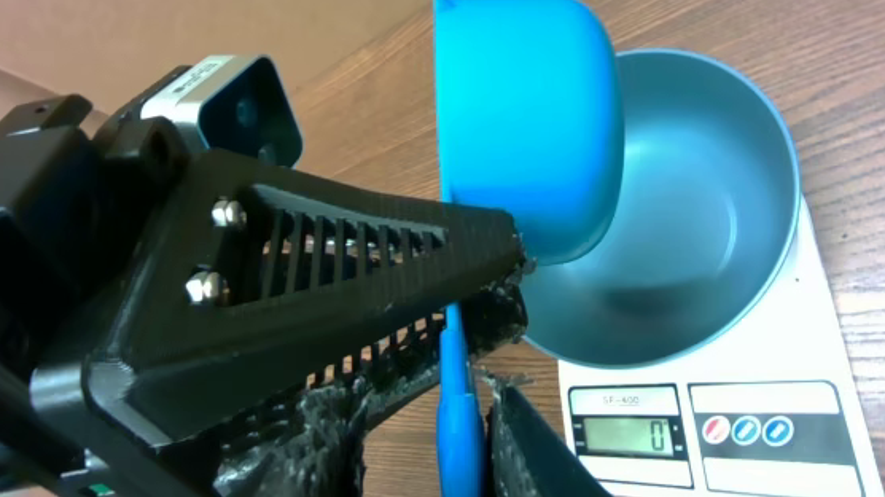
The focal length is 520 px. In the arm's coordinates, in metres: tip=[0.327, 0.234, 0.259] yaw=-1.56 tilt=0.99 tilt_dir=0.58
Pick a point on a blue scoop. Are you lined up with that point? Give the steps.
Blue scoop: at (529, 117)
Where the gripper would land if it went straight down: (730, 411)
Offset right in the image ~ 0.016 m, ignoring height (the point only appears left of the landing spot because of the viewpoint)
Offset up in the image ~ 0.064 m
Image right, in the arm's axes = (cos(yaw), sin(yaw)) = (cos(-1.56), sin(-1.56)) = (0.011, -1.000)
Image up, in the arm's axes = (-sin(yaw), cos(yaw)) = (1.000, 0.011)
Move = offset right * image right + offset up * image up = 0.016 * (0.011, -1.000) + 0.064 * (1.000, 0.011) = (0.064, -0.015) m
Target = tip + move = (0.327, 0.234) + (0.064, -0.015) = (0.391, 0.219) m
Distance to move = sqrt(0.064**2 + (-0.015)**2) = 0.066 m
Lined up (within 0.02 m)? 0.066 >= 0.02, so no
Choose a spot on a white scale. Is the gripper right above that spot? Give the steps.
White scale: at (728, 429)
Where the gripper would land if it went straight down: (730, 411)
Offset right in the image ~ -0.002 m
Offset up in the image ~ -0.009 m
Image right, in the arm's axes = (cos(yaw), sin(yaw)) = (cos(-1.56), sin(-1.56)) = (0.011, -1.000)
Image up, in the arm's axes = (-sin(yaw), cos(yaw)) = (1.000, 0.011)
Move = offset right * image right + offset up * image up = -0.002 * (0.011, -1.000) + (-0.009) * (1.000, 0.011) = (-0.009, 0.002) m
Target = tip + move = (0.327, 0.234) + (-0.009, 0.002) = (0.318, 0.236) m
Distance to move = sqrt((-0.009)**2 + 0.002**2) = 0.009 m
Lined up (within 0.02 m)? 0.009 < 0.02, so yes
